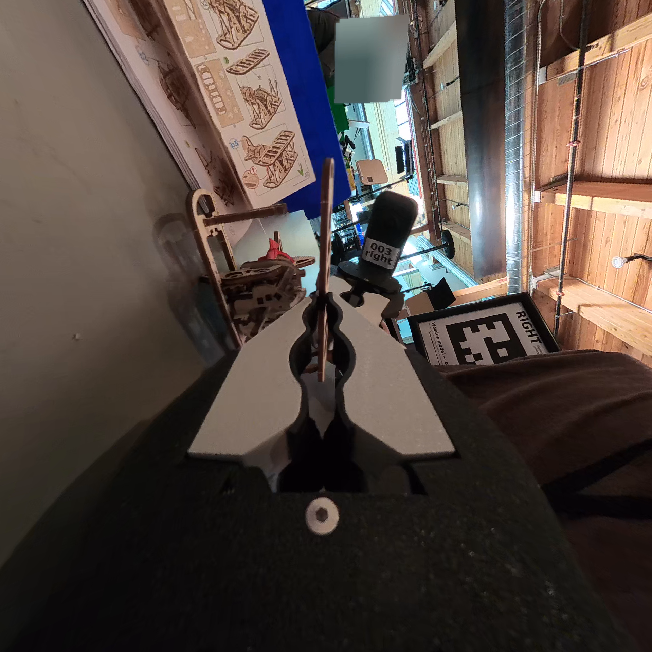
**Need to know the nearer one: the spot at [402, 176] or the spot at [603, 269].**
spot at [402, 176]

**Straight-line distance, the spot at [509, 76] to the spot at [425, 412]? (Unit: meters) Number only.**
4.20

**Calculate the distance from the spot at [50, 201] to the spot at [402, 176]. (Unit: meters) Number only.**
2.99

